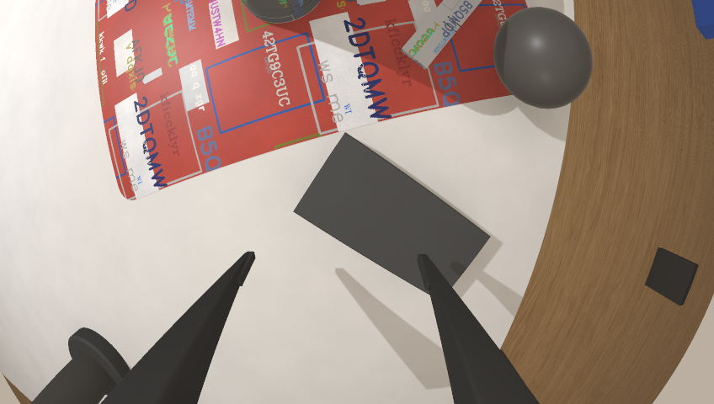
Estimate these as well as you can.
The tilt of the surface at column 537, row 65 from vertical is 40°.
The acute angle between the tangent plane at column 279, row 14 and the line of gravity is 0°.
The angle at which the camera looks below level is 78°.
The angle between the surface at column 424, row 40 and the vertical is 90°.
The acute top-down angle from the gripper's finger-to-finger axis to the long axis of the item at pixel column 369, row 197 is 34°.
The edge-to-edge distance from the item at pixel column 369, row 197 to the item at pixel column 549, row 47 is 7.7 cm.
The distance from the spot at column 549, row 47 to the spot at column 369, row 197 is 12.6 cm.
